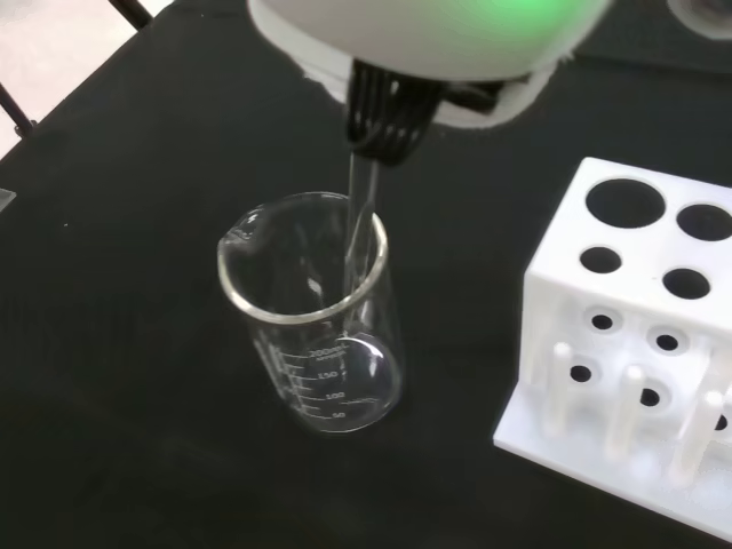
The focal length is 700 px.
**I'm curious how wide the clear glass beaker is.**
Roughly 60 mm

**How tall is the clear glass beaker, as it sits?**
Roughly 98 mm

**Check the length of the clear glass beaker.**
Roughly 112 mm

